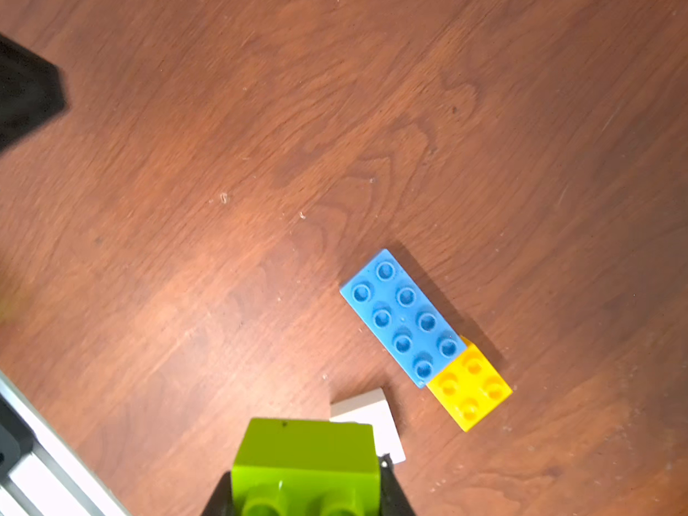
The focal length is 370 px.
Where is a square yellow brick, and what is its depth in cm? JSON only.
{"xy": [469, 388], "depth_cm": 19.0}
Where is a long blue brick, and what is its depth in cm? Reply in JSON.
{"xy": [385, 298], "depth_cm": 18.8}
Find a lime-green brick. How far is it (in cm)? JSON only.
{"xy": [304, 466], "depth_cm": 7.8}
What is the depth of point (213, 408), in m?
0.21
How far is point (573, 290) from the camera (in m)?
0.20
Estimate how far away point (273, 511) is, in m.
0.08
